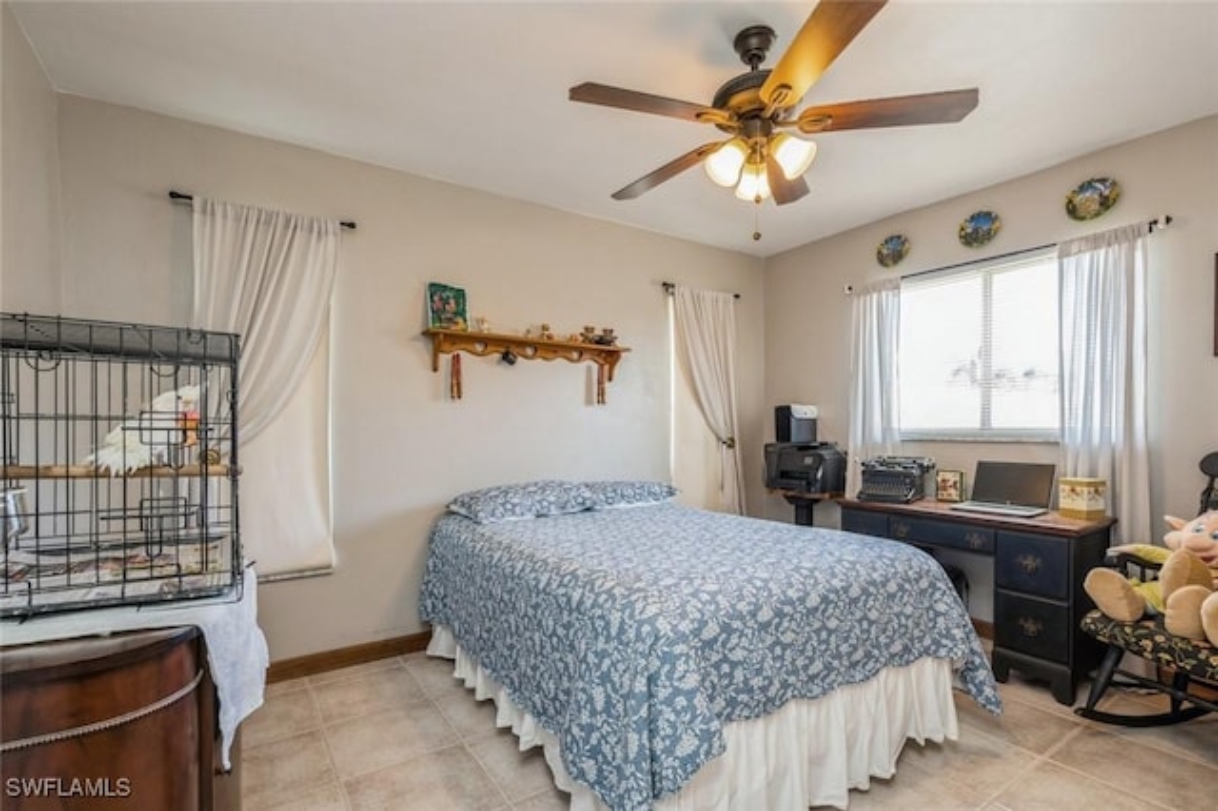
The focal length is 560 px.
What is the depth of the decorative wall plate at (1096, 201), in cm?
294.1
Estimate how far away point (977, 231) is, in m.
3.391
